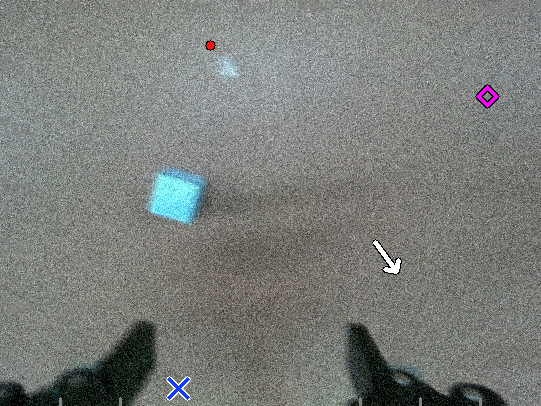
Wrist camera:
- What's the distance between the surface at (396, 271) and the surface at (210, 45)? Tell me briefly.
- Close to 18.6 inches.
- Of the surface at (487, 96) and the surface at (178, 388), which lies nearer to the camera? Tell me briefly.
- It looks like the surface at (487, 96) is nearer.
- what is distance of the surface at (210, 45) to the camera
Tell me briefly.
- It's roughly 18.6 inches from the lens.
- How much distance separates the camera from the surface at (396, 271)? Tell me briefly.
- 22.4 inches, roughly.
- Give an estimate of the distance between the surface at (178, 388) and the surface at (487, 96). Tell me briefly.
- They're about 29.2 inches apart.
